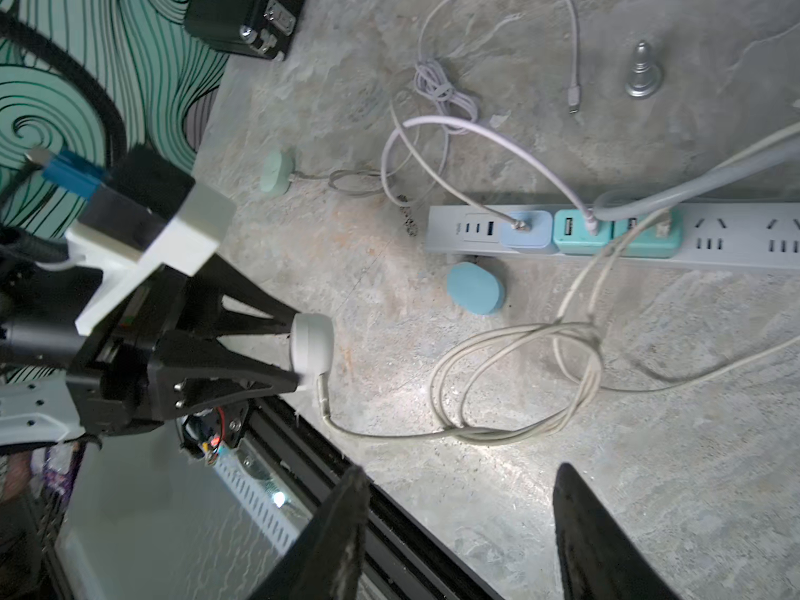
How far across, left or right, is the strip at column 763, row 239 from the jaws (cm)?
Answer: That's 21.5 cm right.
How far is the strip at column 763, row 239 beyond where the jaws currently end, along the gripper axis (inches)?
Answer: About 6.9 in, forward only.
